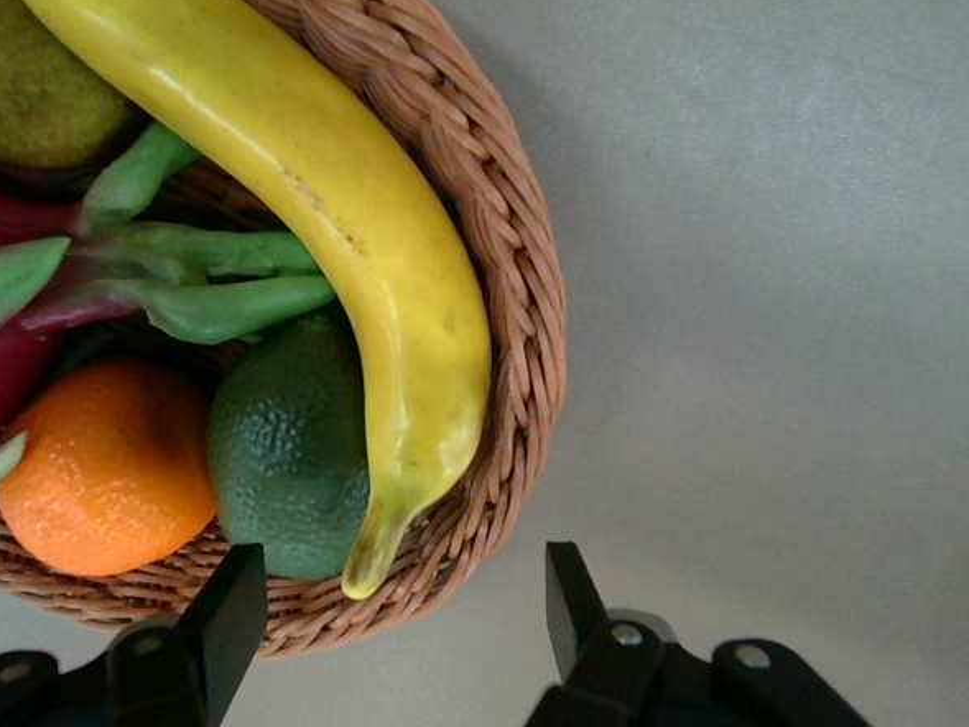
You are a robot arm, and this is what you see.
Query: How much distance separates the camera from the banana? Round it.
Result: 6 inches
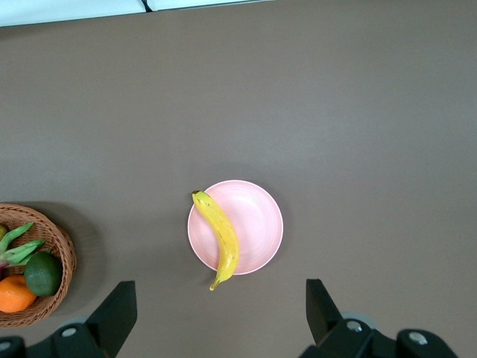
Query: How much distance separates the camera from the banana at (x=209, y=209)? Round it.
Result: 22 inches
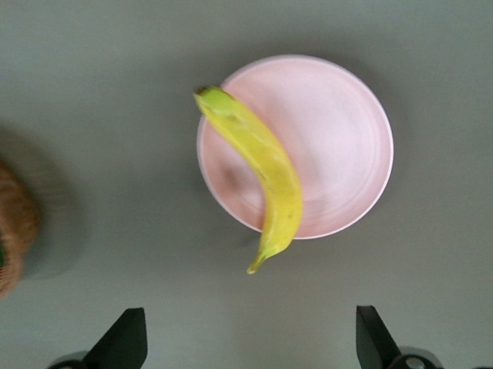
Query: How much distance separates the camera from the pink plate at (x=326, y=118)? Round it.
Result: 14 inches
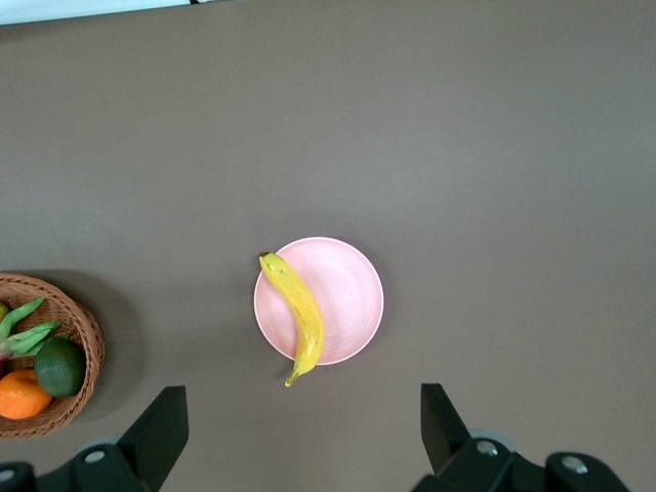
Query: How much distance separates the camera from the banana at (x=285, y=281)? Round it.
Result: 23 inches
